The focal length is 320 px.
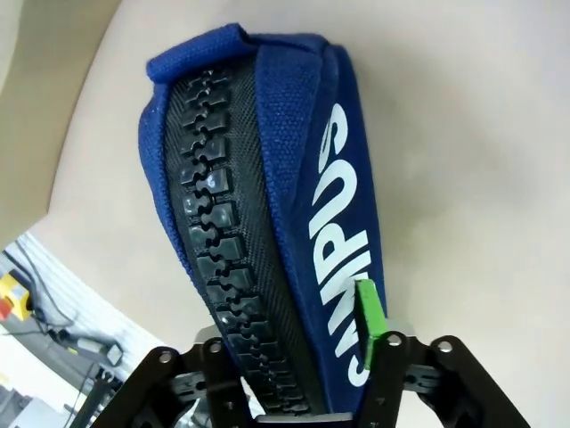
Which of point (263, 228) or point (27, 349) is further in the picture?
point (27, 349)

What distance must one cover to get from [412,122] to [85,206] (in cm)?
21.0

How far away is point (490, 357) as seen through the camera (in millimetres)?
197

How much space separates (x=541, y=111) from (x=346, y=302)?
13.3 cm

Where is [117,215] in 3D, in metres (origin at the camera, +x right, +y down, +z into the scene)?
(-0.110, -0.004, 0.195)

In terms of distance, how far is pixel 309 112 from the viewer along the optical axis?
83 mm

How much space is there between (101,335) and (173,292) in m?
0.446

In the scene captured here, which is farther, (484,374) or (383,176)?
(383,176)

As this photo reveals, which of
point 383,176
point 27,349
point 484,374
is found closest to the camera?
point 484,374

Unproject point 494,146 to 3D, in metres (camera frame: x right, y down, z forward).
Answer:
(0.101, -0.036, 0.131)

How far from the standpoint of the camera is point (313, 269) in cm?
10.0

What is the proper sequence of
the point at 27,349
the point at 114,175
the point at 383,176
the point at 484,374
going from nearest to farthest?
the point at 484,374 → the point at 383,176 → the point at 114,175 → the point at 27,349

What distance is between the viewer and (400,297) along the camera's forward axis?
0.601 ft

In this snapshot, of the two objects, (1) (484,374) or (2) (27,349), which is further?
(2) (27,349)

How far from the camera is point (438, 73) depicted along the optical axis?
0.121 metres

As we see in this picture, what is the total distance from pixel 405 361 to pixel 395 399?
0.056 ft

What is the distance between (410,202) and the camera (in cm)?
15.4

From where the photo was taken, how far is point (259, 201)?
0.265ft

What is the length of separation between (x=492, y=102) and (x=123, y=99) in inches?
7.36

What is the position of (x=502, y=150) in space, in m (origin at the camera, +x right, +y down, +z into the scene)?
(0.106, -0.035, 0.130)

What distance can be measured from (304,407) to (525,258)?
151mm

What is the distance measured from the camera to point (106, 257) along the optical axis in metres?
0.218

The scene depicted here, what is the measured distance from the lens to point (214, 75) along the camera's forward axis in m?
0.080
